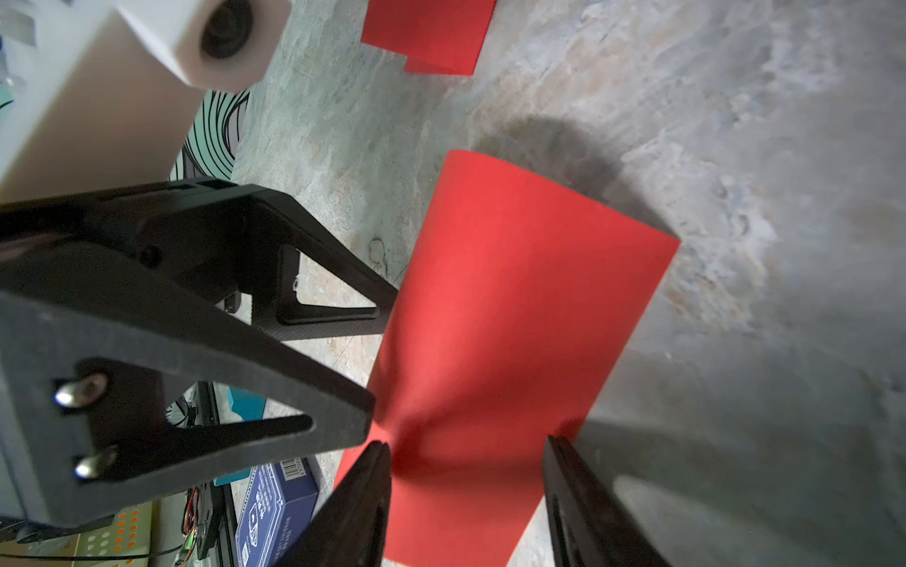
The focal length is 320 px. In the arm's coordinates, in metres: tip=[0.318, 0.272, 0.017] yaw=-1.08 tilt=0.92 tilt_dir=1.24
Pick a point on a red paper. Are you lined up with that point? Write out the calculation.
Red paper: pixel (460, 410)
Spot straight below the gripper: (463, 461)
Gap right in the picture ≈ 0.003 m
Gap up in the picture ≈ 0.014 m
Picture right, in the arm's axes = (cos(yaw), sin(yaw)) = (cos(-1.08), sin(-1.08)) = (0.471, -0.882)
Picture up, in the arm's axes = (-sin(yaw), cos(yaw)) = (0.882, 0.471)
Move = gap right × picture right + gap up × picture up = 0.003 × (0.471, -0.882) + 0.014 × (0.882, 0.471) = (0.014, 0.004) m
New position = tip + move = (0.318, 0.272) + (0.014, 0.004) = (0.332, 0.276) m
Length of the move = √(0.014² + 0.004²) = 0.015 m
Lined up (within 0.02 m)? 0.015 < 0.02, so yes
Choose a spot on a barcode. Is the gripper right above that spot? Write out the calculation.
Barcode: pixel (294, 469)
Spot straight below the gripper: (463, 461)
Gap right in the picture ≈ -0.156 m
Gap up in the picture ≈ -0.046 m
Picture right, in the arm's axes = (cos(yaw), sin(yaw)) = (cos(-1.08), sin(-1.08)) = (0.471, -0.882)
Picture up, in the arm's axes = (-sin(yaw), cos(yaw)) = (0.882, 0.471)
Move = gap right × picture right + gap up × picture up = -0.156 × (0.471, -0.882) + (-0.046) × (0.882, 0.471) = (-0.114, 0.116) m
New position = tip + move = (0.318, 0.272) + (-0.114, 0.116) = (0.204, 0.388) m
Length of the move = √((-0.114)² + 0.116²) = 0.163 m
Lined up (within 0.02 m)? 0.163 ≥ 0.02, so no
